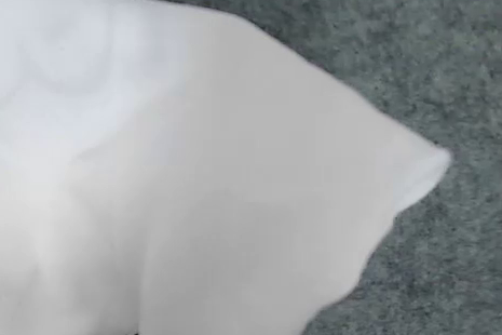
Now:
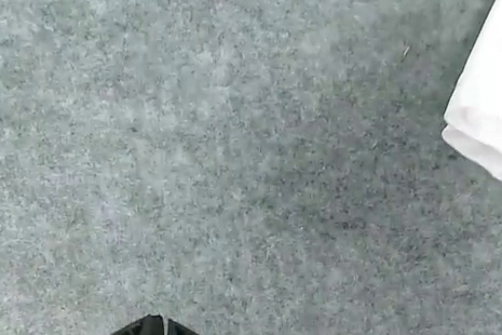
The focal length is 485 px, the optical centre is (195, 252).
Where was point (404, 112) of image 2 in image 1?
out of view
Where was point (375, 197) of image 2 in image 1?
out of view
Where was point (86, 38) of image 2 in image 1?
out of view
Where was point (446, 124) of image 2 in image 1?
out of view
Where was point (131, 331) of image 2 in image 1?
on the gripper
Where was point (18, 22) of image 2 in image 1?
out of view
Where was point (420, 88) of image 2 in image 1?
out of view
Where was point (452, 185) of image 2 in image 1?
out of view
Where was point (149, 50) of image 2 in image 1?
out of view
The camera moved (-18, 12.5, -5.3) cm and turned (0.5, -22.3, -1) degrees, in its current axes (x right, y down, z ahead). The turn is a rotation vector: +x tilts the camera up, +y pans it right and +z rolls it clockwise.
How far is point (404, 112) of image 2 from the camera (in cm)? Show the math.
In image 1: out of view, so can't triangulate
Depth ~ 21.4 cm
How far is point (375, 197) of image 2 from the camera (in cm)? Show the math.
In image 1: out of view, so can't triangulate
Depth ~ 21.5 cm
